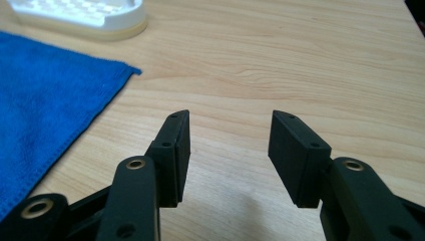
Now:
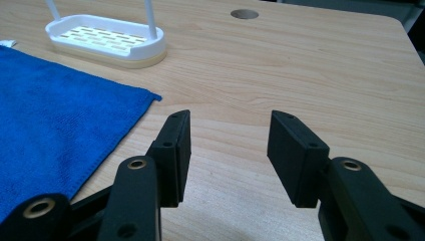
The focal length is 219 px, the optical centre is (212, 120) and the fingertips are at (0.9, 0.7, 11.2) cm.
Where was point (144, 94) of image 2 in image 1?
[121, 67]
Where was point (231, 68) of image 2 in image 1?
[217, 39]
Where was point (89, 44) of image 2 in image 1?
[58, 14]
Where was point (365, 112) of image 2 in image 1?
[361, 83]
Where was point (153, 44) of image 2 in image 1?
[130, 12]
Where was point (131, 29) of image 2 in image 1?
out of view
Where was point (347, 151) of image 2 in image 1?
[343, 123]
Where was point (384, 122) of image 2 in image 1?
[381, 92]
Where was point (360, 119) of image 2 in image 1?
[356, 90]
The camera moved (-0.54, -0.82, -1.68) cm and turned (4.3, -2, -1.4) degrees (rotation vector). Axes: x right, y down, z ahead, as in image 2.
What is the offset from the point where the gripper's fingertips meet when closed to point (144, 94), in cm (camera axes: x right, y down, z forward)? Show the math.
Same point in image 1: (121, 67)
Lens distortion: small
With the camera's turn undone = (121, 67) rotated by (-4.3, 2, 1.4) degrees = (132, 83)
Parallax in x = 132 - 144 = -12 px
Pixels from centre = 132 - 212 = -80 px
Depth = (focal length * move right - pixels from centre * move ahead) / parallax = (219 * (-0.54) - (-80) * (-1.68)) / (-12) = (-118.26 - 134.4) / (-12) = -252.66 / (-12) = 21.1 cm
Right of the camera = (x - centre x) * depth / focal length = (144 - 212) * 21.1 / 219 = -6.6 cm
Down from the camera = (y - centre y) * depth / focal length = (94 - 120) * 21.1 / 219 = -2.5 cm
Offset = (right, down, depth) - fingertips = (-6.6, -2.5, 21.1) - (0.9, 0.7, 11.2) = (-7.5, -3.2, 9.9) cm
Is that point where the fingertips would close? no
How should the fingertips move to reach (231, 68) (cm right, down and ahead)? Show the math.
Same point in image 1: (217, 39)
Lens distortion: small
With the camera's turn undone = (217, 39) rotated by (-4.3, 2, 1.4) degrees = (226, 57)
Parallax in y = 57 - 68 = -11 px
Pixels from centre = 57 - 120 = -63 px
Depth = (focal length * move down - pixels from centre * move ahead) / parallax = (219 * (-0.82) - (-63) * (-1.68)) / (-11) = (-179.58 - 105.84) / (-11) = -285.42 / (-11) = 25.9 cm
Right of the camera = (x - centre x) * depth / focal length = (231 - 212) * 25.9 / 219 = 2.2 cm
Down from the camera = (y - centre y) * depth / focal length = (68 - 120) * 25.9 / 219 = -6.1 cm
Offset = (right, down, depth) - fingertips = (2.2, -6.1, 25.9) - (0.9, 0.7, 11.2) = (1.3, -6.8, 14.7) cm
Is that point where the fingertips would close? no
